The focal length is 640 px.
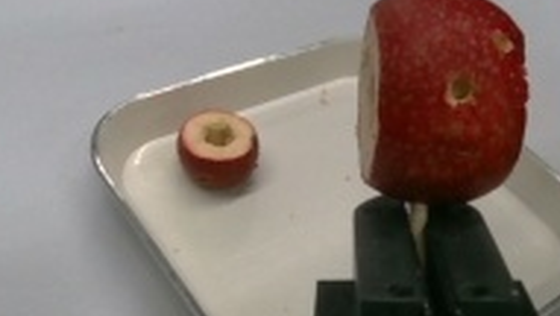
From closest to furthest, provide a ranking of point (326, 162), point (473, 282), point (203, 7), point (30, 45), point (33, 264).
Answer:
point (473, 282) < point (33, 264) < point (326, 162) < point (30, 45) < point (203, 7)

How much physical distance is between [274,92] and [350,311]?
0.199m

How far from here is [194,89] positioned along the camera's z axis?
255 millimetres

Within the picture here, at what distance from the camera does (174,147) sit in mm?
250

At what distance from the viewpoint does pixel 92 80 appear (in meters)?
0.277

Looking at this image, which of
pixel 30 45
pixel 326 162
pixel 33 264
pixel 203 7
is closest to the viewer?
pixel 33 264

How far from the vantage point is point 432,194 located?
95 mm

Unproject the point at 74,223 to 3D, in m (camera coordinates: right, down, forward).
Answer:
(-0.069, 0.023, 0.222)

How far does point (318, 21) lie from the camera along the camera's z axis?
33.2cm

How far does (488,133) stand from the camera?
88 mm

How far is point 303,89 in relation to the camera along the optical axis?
285 millimetres

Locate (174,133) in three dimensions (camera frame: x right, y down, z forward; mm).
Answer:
(-41, -9, 256)

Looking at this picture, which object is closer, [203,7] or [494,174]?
[494,174]

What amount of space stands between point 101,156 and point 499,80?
6.42 inches

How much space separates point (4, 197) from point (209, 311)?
0.084 m

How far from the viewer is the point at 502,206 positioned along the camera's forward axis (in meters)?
0.249

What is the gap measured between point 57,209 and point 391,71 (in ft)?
0.547

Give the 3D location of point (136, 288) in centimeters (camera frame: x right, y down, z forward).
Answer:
(-4.5, 4.2, 20.6)

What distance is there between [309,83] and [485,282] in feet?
0.701

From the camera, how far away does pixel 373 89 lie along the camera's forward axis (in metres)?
0.095

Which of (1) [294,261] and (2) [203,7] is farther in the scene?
(2) [203,7]

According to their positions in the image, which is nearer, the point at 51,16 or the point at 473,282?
the point at 473,282
